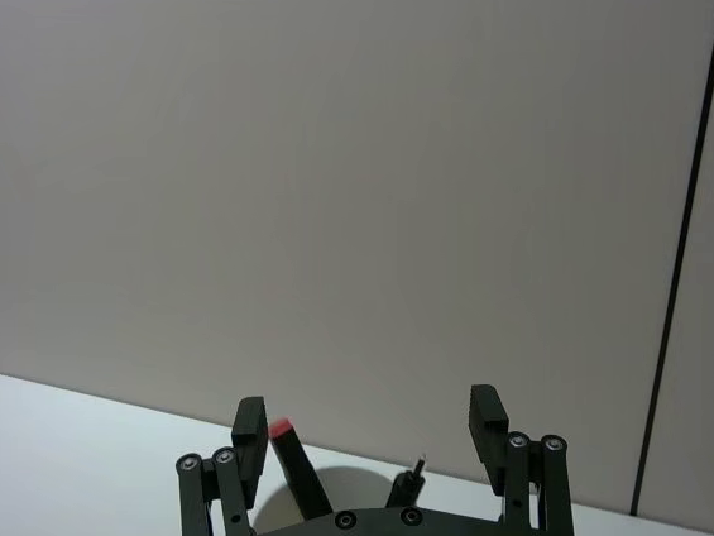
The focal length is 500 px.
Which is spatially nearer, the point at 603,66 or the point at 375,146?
the point at 603,66

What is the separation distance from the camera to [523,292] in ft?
1.123

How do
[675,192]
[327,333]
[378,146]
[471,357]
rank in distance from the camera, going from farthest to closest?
[327,333], [471,357], [378,146], [675,192]

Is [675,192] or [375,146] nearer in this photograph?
[675,192]

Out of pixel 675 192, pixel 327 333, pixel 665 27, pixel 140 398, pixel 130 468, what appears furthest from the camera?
pixel 140 398

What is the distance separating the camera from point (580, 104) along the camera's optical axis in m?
0.288

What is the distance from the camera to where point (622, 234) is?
305 mm

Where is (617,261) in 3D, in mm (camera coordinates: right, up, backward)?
(164, 4, -312)

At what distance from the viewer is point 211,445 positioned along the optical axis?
0.477 metres

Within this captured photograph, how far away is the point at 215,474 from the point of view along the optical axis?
0.135 meters

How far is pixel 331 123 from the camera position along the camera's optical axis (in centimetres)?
35.0

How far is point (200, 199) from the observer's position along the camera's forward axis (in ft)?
1.371

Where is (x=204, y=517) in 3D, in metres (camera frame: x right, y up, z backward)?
(-0.037, -0.060, -0.120)

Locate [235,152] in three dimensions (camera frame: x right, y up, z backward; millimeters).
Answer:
(-95, 91, -389)

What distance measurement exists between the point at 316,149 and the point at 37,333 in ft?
1.414

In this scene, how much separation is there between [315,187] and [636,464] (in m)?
0.308

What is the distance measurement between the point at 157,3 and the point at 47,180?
21.9 cm

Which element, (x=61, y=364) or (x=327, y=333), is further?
(x=61, y=364)

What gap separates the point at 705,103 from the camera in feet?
0.873

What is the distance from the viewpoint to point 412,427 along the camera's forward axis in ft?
1.383

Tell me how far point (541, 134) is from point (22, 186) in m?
0.487

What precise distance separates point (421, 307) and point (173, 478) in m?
0.273

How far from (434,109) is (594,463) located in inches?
11.12
